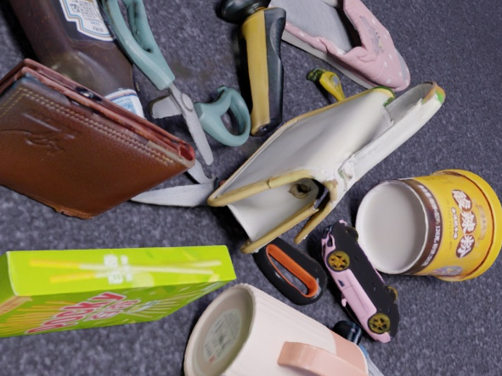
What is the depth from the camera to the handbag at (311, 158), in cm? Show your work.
Opposite edges: (247, 253), (429, 82)
Physical size across the line of sight ≈ 20.0 cm
Size in the image = √((429 - 247)² + (253 - 82)²) = 250 px
Focal length ≈ 780 px
Distance from the camera = focal length × physical size / size in the image = 780 × 20.0 / 250 = 62.4 cm
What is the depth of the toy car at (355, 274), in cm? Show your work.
Opposite edges: (325, 231), (395, 335)
Physical size across the line of sight ≈ 11.5 cm
Size in the image = √((395 - 325)² + (335 - 231)²) = 125 px
Distance from the camera = focal length × physical size / size in the image = 780 × 11.5 / 125 = 71.8 cm
